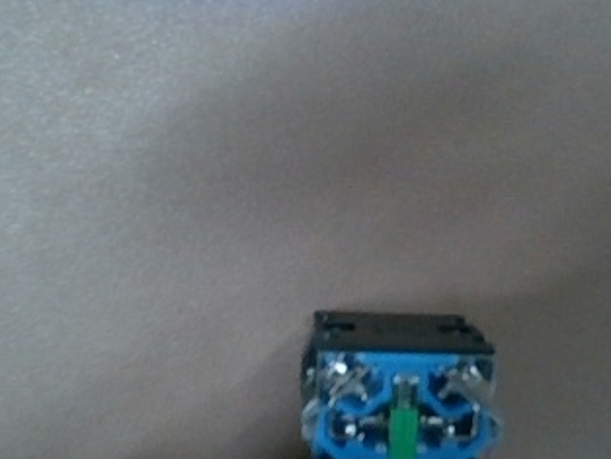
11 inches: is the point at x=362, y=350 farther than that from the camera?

No.

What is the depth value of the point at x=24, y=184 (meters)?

Approx. 0.161 meters.

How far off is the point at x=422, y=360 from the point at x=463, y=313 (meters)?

Approx. 0.028 meters.

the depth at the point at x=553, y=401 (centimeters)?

Approx. 16.5 centimeters.

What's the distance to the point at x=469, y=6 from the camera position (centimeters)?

Approx. 15.3 centimeters.

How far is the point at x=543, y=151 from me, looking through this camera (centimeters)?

Approx. 15.7 centimeters.

